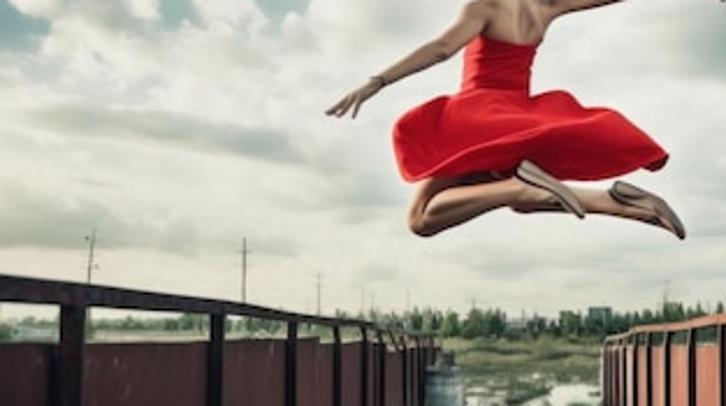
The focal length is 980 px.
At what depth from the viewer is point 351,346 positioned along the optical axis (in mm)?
8040

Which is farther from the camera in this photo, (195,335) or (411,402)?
(411,402)

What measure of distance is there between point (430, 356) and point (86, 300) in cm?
1795

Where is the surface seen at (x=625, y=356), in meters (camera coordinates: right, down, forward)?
(3.06, 1.79, 11.19)

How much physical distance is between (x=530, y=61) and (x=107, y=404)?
251 centimetres

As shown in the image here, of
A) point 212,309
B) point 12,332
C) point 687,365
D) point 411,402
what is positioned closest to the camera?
point 212,309

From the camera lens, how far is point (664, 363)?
7.46 metres

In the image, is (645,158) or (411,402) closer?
(645,158)

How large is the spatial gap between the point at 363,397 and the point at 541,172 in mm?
4998

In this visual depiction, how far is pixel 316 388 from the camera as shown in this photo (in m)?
6.28

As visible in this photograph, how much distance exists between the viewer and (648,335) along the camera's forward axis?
886cm

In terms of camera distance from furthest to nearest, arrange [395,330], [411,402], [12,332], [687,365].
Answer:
[411,402] → [395,330] → [12,332] → [687,365]

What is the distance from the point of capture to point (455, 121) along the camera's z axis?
431 cm

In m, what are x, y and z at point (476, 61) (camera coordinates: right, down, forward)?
(0.52, -0.65, 4.50)

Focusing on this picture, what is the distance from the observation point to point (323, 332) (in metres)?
7.78

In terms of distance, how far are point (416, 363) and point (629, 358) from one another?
246 inches

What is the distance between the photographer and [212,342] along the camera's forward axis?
3873 mm

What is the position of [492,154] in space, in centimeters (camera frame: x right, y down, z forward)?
(56, -21, 420)

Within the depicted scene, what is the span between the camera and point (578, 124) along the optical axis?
4163mm

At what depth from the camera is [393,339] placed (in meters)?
12.1

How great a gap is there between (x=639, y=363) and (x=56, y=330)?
7.67 m

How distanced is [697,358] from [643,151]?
2263mm

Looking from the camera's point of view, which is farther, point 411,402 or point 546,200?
point 411,402
